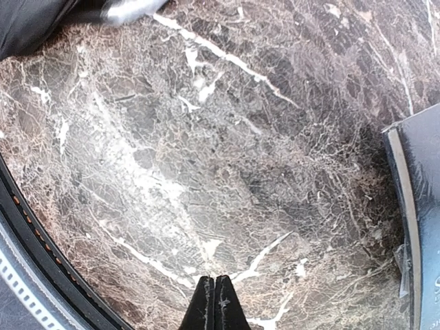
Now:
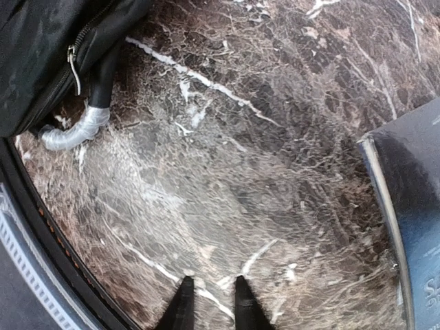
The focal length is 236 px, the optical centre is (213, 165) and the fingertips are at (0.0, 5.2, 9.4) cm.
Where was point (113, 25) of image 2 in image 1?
out of view
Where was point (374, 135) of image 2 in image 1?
[402, 126]
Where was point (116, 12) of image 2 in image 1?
out of view
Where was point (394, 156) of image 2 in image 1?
[420, 150]
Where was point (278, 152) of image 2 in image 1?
[296, 137]
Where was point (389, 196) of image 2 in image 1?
[411, 191]
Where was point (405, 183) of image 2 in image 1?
[428, 179]
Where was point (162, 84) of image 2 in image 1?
[164, 51]
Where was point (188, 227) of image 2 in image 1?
[190, 219]
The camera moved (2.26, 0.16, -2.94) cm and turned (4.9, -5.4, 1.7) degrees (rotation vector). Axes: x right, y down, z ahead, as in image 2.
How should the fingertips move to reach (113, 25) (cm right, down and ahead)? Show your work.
In image 1: out of view, so can't triangulate
Estimated depth ≈ 14.8 cm
Right of the camera ≈ -7.7 cm
Down from the camera ≈ -10.7 cm
Offset = (right, down, depth) - fingertips = (-7.7, -10.7, 14.8) - (0.0, 5.2, 9.4) = (-7.7, -15.9, 5.4) cm
If I closed now, would that point be between the fingertips? no
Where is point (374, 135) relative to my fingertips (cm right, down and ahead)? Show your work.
In image 1: (402, 126)
Lens distortion: too large to triangulate
Estimated depth ≈ 14.0 cm
Right of the camera ≈ 11.4 cm
Down from the camera ≈ -2.2 cm
Offset = (right, down, depth) - fingertips = (11.4, -2.2, 14.0) - (0.0, 5.2, 9.4) = (11.4, -7.4, 4.6) cm
If I closed now, would that point be between the fingertips? no
